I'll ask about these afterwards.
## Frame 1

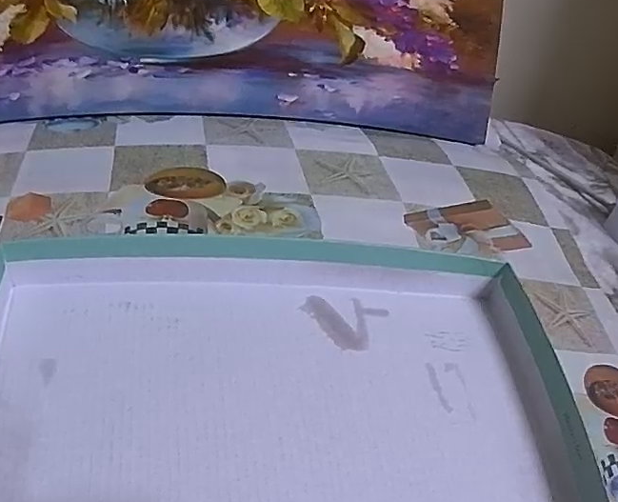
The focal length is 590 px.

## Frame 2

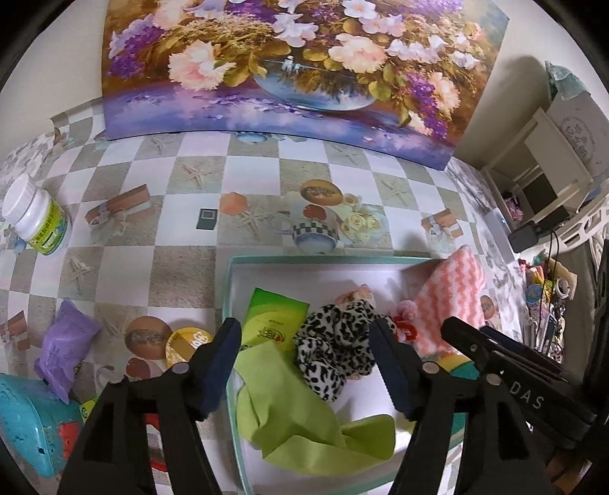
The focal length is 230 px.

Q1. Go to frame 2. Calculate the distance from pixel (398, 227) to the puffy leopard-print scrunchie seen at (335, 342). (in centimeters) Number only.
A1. 18.4

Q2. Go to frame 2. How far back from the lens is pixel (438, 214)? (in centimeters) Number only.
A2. 31.4

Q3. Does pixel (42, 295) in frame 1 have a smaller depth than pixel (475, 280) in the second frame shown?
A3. Nope.

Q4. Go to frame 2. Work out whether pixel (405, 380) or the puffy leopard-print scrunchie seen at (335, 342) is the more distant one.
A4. puffy leopard-print scrunchie seen at (335, 342)

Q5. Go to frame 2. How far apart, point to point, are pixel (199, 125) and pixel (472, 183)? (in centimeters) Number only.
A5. 54.5

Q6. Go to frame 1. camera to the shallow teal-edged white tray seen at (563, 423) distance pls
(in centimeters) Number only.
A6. 27.4

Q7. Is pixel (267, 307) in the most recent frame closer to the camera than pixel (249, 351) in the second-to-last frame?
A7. Yep.

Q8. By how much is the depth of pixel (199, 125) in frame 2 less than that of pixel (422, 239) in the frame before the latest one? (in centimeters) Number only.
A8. 13.7

